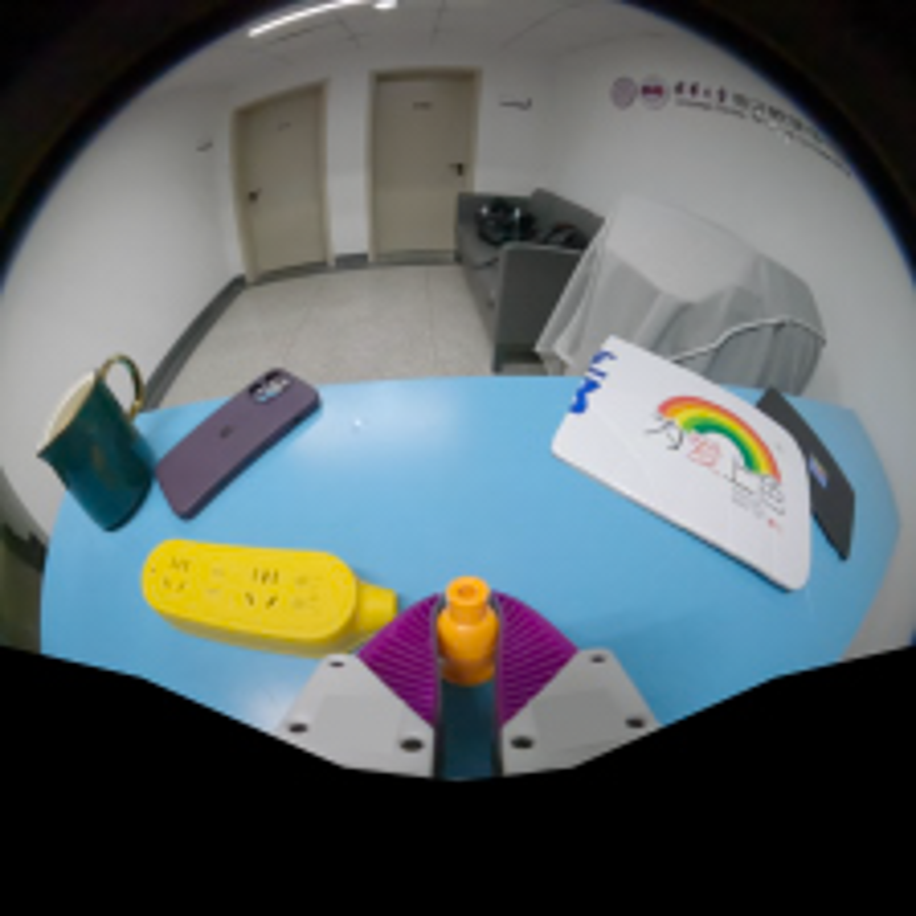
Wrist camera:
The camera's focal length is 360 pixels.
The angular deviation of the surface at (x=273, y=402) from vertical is 87 deg.
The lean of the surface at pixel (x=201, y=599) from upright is 86 deg.
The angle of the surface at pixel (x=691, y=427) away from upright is 86 deg.
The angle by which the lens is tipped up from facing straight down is 41 deg.
